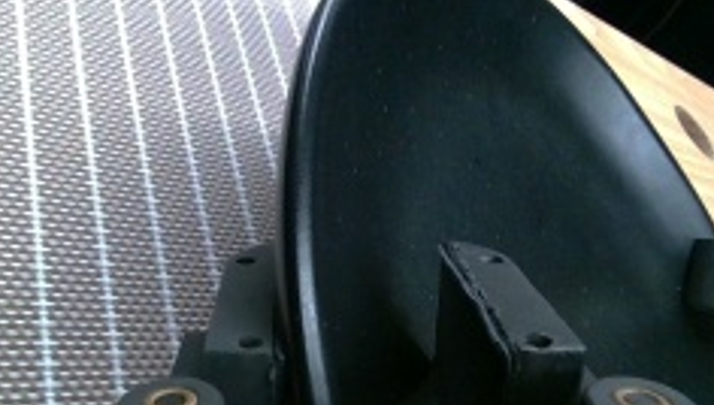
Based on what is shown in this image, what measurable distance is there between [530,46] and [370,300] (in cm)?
12.1

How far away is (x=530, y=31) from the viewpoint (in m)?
0.192

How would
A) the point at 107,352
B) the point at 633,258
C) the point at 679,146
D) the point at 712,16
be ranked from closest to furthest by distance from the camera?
the point at 107,352
the point at 633,258
the point at 679,146
the point at 712,16

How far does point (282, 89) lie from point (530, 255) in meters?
0.087

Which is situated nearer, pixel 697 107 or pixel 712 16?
pixel 697 107

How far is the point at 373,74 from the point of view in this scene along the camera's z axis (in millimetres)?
127

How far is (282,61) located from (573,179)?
9.4 cm

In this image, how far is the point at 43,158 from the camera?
132 millimetres

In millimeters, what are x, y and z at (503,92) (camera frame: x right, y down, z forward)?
(39, -29, 184)

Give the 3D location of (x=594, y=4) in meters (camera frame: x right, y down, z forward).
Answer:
(0.540, -0.450, 1.597)

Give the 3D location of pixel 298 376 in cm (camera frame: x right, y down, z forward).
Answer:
(-0.6, 1.8, 6.6)

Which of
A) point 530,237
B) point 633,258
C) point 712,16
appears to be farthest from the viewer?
point 712,16

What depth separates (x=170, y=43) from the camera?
0.178 meters

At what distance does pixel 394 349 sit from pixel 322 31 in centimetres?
4.9

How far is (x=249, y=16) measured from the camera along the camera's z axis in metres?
0.210

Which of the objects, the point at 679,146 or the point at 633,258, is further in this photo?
the point at 679,146

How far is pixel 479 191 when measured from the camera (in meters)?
0.163

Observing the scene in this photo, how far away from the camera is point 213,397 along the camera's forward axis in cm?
6.6

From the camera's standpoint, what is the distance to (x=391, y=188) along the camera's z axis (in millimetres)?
122

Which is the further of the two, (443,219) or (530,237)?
(530,237)

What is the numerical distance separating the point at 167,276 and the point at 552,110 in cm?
12.1

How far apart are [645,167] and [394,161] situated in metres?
0.122

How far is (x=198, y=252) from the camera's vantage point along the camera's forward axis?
14.5 centimetres
